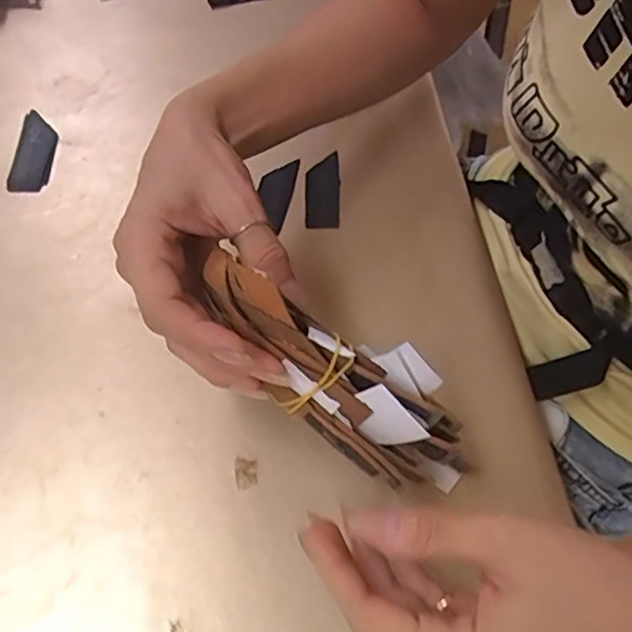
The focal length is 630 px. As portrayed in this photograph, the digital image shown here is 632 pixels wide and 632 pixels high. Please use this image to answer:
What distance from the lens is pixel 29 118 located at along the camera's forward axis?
45.1 cm

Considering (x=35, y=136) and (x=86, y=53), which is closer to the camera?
(x=35, y=136)

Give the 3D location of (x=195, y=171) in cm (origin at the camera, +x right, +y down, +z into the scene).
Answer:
(-5.6, -6.6, 29.0)

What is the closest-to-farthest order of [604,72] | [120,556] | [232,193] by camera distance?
[604,72] → [232,193] → [120,556]

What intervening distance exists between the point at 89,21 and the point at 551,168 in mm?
398

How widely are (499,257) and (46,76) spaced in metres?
0.36

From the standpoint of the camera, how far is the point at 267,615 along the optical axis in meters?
0.31

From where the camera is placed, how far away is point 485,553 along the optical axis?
9.14 inches

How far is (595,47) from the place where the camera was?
0.25 metres

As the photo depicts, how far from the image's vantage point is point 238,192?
290 mm

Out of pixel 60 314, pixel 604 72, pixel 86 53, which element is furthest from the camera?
pixel 86 53

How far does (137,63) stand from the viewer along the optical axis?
0.50m

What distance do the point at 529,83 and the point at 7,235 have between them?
12.77 inches

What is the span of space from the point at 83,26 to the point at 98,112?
0.310 feet

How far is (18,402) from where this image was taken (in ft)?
1.16

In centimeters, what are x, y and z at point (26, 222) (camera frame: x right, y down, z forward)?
(-19.0, -6.1, 41.4)

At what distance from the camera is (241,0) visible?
0.53m

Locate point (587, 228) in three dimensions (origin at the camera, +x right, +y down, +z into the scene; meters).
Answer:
(0.128, -0.041, 0.298)

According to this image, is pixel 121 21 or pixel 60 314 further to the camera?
pixel 121 21

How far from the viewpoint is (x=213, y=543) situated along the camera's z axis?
32.4 cm

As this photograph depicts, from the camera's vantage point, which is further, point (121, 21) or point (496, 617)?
point (121, 21)

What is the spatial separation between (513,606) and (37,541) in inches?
9.21

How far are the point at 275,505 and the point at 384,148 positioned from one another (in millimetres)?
266
